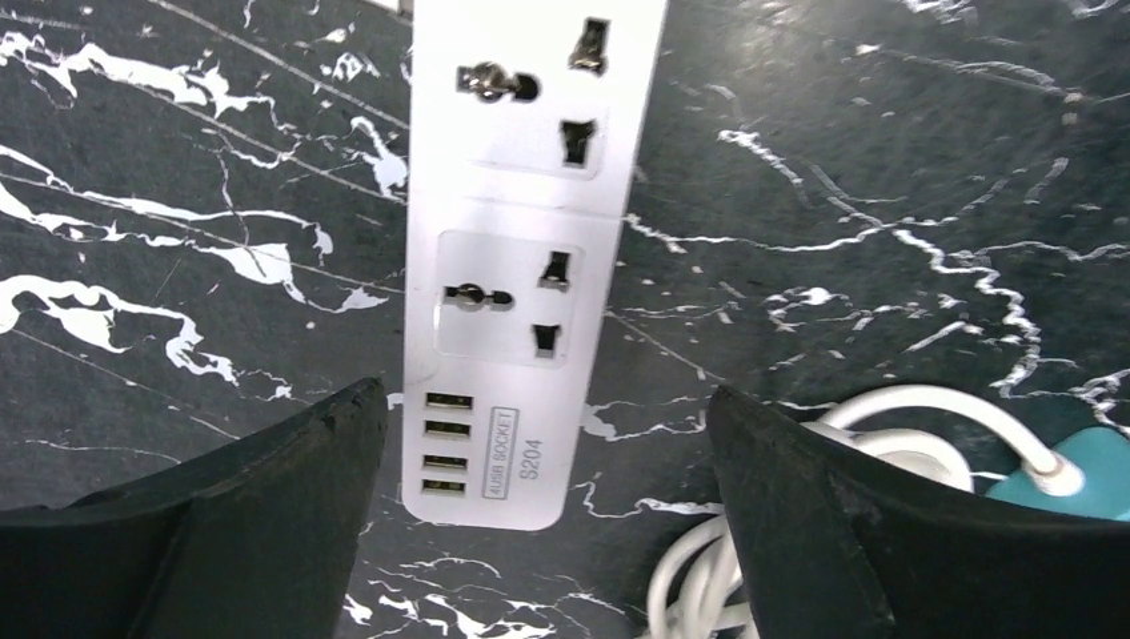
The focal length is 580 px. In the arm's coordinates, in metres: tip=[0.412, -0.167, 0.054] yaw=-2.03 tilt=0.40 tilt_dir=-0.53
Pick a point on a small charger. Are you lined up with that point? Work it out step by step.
Small charger: pixel (1096, 446)
Where the gripper would land: (545, 384)
Error right in the picture ≈ 0.193 m
Error up in the picture ≈ -0.044 m
Picture right, in the arm's axes = (cos(yaw), sin(yaw)) = (cos(-2.03), sin(-2.03)) = (-0.443, -0.896)
Picture up, in the arm's axes = (-sin(yaw), cos(yaw)) = (0.896, -0.443)
Move = error right × picture right + error up × picture up = 0.193 × (-0.443, -0.896) + (-0.044) × (0.896, -0.443) = (-0.125, -0.153) m
Target = tip + move = (0.412, -0.167) + (-0.125, -0.153) = (0.287, -0.320) m
Distance to move = √((-0.125)² + (-0.153)²) = 0.198 m
Lined up (within 0.02 m)? 0.198 ≥ 0.02, so no
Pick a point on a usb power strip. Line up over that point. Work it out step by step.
Usb power strip: pixel (531, 69)
Where the gripper would land: (545, 384)
Error right in the picture ≈ -0.003 m
Error up in the picture ≈ 0.076 m
Picture right, in the arm's axes = (cos(yaw), sin(yaw)) = (cos(-2.03), sin(-2.03)) = (-0.443, -0.896)
Picture up, in the arm's axes = (-sin(yaw), cos(yaw)) = (0.896, -0.443)
Move = error right × picture right + error up × picture up = -0.003 × (-0.443, -0.896) + 0.076 × (0.896, -0.443) = (0.069, -0.031) m
Target = tip + move = (0.412, -0.167) + (0.069, -0.031) = (0.481, -0.198) m
Distance to move = √(0.069² + (-0.031)²) = 0.076 m
Already lined up (within 0.02 m)? 0.076 ≥ 0.02, so no
